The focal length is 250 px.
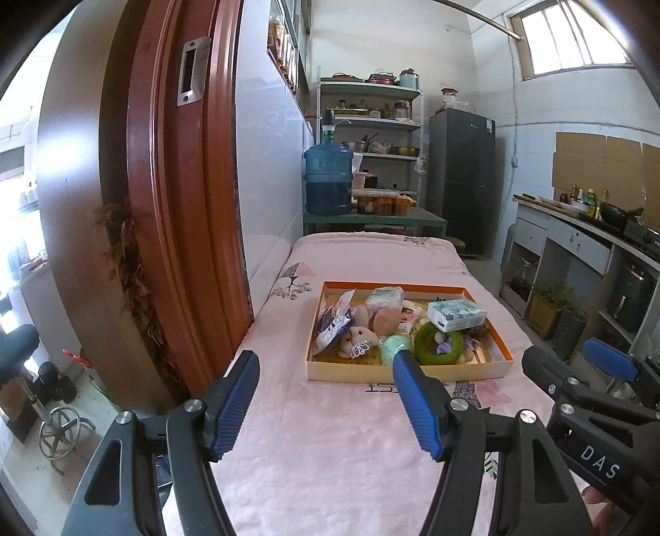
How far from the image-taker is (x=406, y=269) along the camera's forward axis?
644mm

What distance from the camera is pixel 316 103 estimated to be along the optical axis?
1950 mm

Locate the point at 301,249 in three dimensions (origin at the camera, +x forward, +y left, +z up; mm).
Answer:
(796, 81, 122)

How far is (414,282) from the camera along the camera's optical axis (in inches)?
22.72

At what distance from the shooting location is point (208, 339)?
1.191ft

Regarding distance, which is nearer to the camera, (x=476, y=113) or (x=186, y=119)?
(x=186, y=119)

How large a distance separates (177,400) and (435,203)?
2.472 meters

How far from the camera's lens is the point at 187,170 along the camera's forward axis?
0.831 ft

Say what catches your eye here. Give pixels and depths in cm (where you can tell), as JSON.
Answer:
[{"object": "small plush bear", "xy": [358, 341], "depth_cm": 33.7}, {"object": "foil bag", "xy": [335, 324], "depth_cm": 33.4}, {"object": "teal tissue pack", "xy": [456, 314], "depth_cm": 30.4}, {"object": "blue water jug", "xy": [328, 182]}, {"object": "orange-rimmed cardboard tray", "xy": [453, 373], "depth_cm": 29.2}, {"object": "mint sponge", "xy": [395, 345]}]

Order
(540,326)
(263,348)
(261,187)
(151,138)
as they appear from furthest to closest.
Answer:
(540,326)
(261,187)
(263,348)
(151,138)

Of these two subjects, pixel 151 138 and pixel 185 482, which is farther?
pixel 151 138

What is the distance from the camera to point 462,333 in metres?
0.339

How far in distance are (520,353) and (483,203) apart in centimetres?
231.9

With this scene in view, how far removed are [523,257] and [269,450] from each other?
1867 millimetres

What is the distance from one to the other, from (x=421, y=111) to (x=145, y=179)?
8.516 feet

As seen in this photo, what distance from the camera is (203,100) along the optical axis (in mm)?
219

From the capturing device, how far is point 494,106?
170.8 cm

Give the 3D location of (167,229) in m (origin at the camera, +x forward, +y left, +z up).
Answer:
(0.279, 0.209, 0.077)
